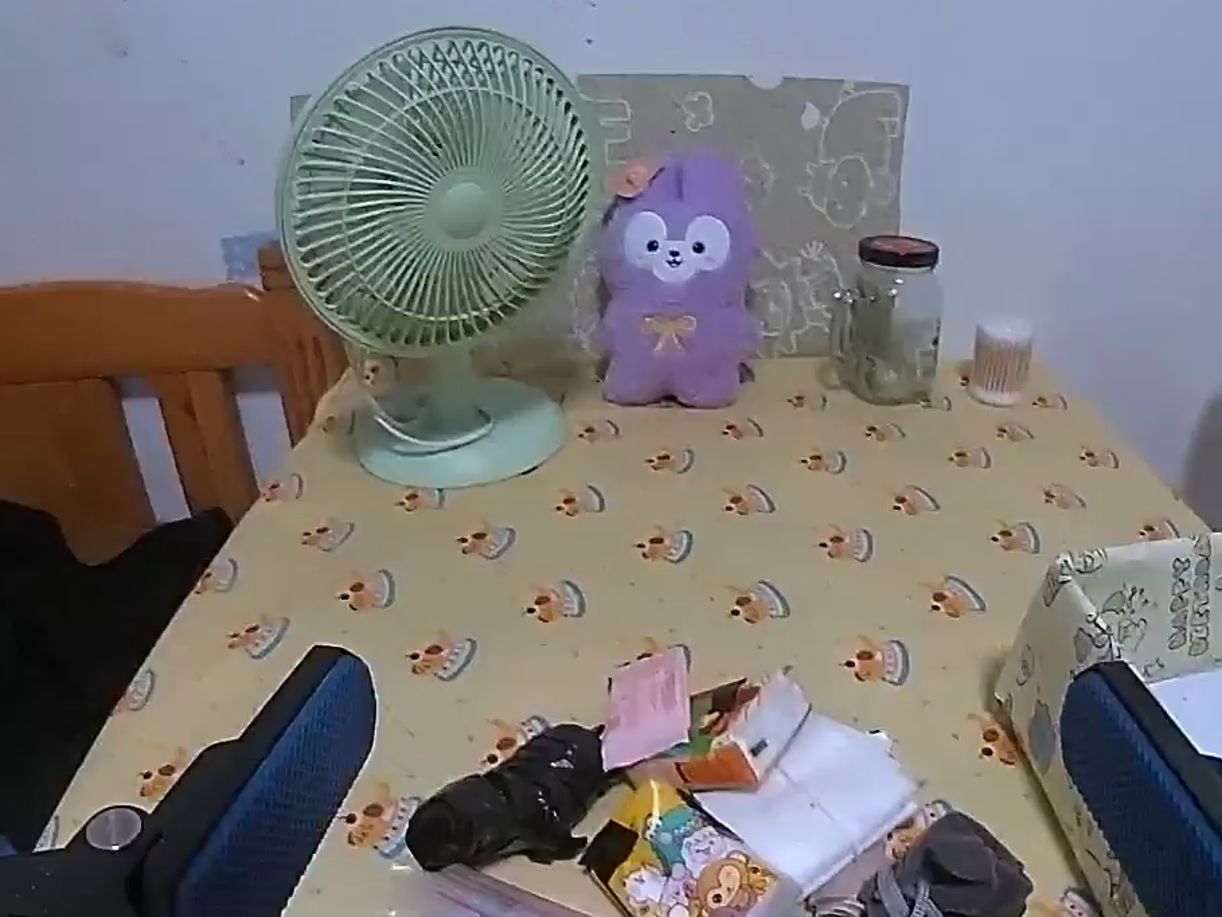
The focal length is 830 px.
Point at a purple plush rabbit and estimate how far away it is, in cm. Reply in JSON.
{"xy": [678, 250], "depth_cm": 69.9}
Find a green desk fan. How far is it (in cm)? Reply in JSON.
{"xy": [438, 171], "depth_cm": 47.0}
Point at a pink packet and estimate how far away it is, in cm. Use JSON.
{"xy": [648, 694], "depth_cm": 37.2}
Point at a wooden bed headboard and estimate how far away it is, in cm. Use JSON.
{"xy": [14, 378], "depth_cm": 71.6}
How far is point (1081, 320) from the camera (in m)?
0.851
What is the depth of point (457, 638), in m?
0.435
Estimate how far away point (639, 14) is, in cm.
69.1
